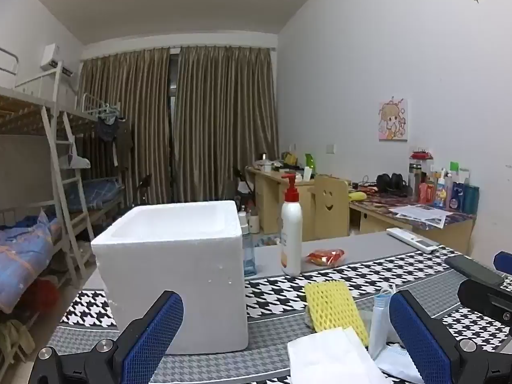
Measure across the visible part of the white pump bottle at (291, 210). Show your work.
Real size ≈ 20.1 cm
Edge pixels: (290, 275), (292, 173)
Size in the image = √((292 − 290)² + (275 − 173)²) = 102 px
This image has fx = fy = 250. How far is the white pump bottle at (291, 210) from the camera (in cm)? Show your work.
Depth = focal length × real size / size in the image = 250 × 20.1 / 102 = 49.3 cm
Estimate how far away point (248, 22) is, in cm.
304.1
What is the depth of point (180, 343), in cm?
26.3
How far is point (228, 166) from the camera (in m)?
3.79
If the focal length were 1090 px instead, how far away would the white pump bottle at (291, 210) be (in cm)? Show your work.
Depth = focal length × real size / size in the image = 1090 × 20.1 / 102 = 214.8 cm
